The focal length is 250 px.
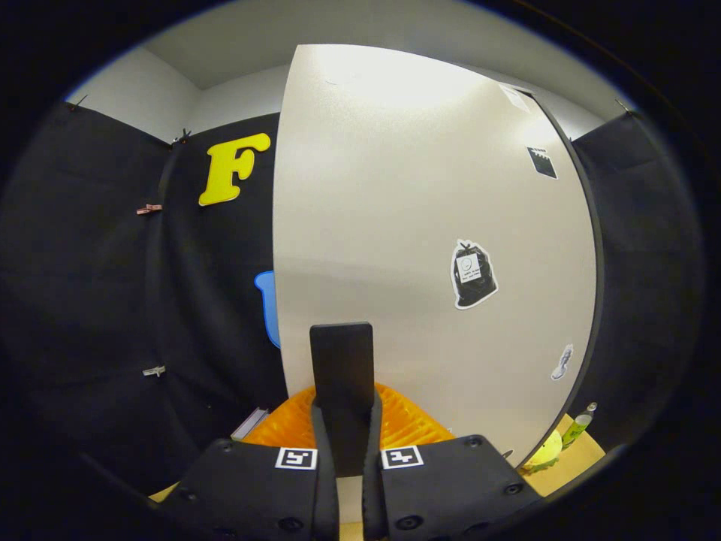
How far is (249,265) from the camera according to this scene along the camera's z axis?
69.5cm

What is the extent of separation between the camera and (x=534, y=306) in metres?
0.192

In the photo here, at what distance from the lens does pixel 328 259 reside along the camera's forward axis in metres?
0.177

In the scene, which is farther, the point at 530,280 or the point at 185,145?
the point at 185,145

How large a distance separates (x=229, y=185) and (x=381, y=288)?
785 millimetres

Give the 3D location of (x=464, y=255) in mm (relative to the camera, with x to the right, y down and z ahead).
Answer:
(85, -15, 188)

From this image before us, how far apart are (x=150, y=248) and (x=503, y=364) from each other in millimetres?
1081

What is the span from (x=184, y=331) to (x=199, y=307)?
0.134 meters

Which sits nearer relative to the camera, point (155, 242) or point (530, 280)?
point (530, 280)

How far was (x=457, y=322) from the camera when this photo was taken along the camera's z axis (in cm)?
18.5

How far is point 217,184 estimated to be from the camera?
0.713 m

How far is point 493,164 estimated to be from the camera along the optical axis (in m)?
0.196

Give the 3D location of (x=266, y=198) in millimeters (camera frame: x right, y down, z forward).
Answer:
(-291, -262, 706)

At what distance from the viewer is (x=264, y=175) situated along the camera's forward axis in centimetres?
71.2

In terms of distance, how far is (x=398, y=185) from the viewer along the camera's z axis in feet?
0.613

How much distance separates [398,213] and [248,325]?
66.8 cm

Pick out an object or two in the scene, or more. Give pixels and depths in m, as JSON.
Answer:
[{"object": "shoe cabinet door", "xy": [420, 225], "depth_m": 0.186}]
